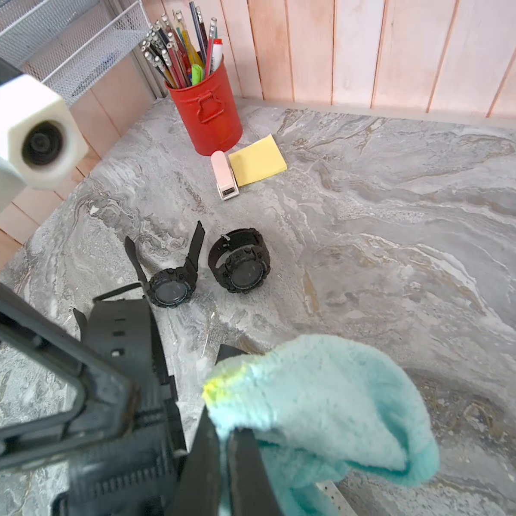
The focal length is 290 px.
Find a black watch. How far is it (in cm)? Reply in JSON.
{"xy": [243, 271], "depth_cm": 32.4}
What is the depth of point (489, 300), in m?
0.26
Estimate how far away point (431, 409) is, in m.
0.23
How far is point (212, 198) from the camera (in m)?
0.45
